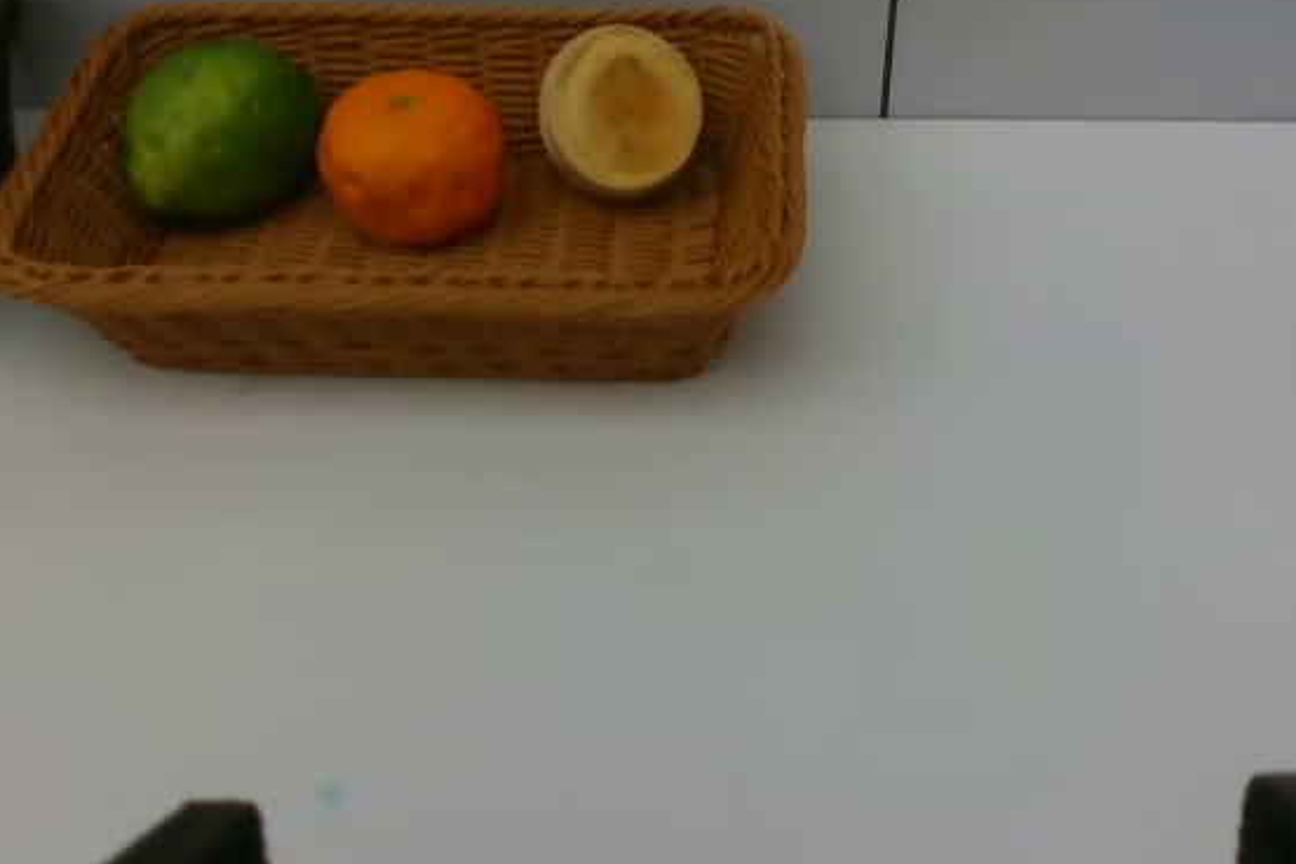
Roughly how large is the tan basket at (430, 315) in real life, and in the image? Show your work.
True span: about 31.6 cm
Edges: (1, 186), (804, 196)
Span in the image = sqrt((804 - 1)^2 + (196 - 186)^2) = 803 px
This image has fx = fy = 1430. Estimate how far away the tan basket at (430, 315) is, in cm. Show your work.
Distance from the camera = focal length * true span / span in the image = 1430 * 31.6 / 803 = 56.3 cm
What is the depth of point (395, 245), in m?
0.643
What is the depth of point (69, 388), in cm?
58.6
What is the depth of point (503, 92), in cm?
69.1
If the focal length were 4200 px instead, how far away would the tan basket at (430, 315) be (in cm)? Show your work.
Distance from the camera = focal length * true span / span in the image = 4200 * 31.6 / 803 = 165.3 cm
